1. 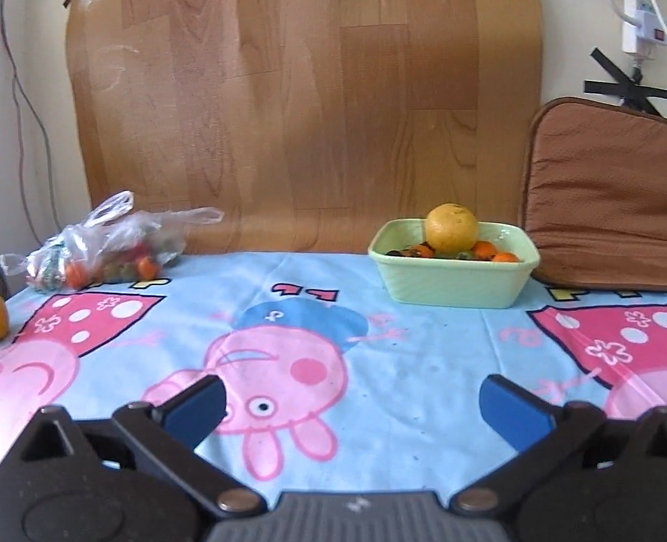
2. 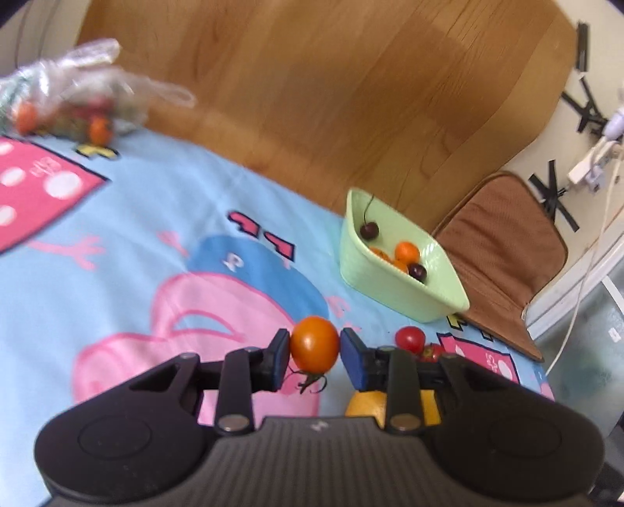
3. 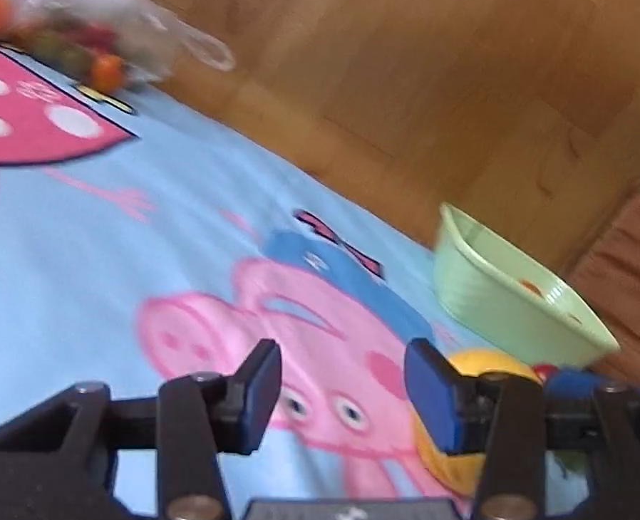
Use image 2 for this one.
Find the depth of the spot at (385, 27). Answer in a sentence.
That's 275 mm.
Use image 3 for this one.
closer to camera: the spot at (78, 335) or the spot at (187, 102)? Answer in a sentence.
The spot at (78, 335) sits closer.
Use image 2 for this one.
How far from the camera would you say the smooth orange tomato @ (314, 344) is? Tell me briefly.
Roughly 146 mm from the viewpoint.
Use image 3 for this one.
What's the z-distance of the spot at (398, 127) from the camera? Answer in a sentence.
That's 549 mm.
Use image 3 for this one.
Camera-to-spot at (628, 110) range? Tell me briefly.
Approximately 498 mm.
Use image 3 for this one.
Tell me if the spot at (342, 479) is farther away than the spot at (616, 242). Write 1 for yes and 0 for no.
0
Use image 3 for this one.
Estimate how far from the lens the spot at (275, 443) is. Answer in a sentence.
Its depth is about 193 mm.
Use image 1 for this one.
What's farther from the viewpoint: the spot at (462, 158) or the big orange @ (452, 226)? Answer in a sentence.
The farther one is the spot at (462, 158).
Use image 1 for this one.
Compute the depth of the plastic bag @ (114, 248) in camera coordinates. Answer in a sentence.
The camera is 506 mm from the plastic bag @ (114, 248).
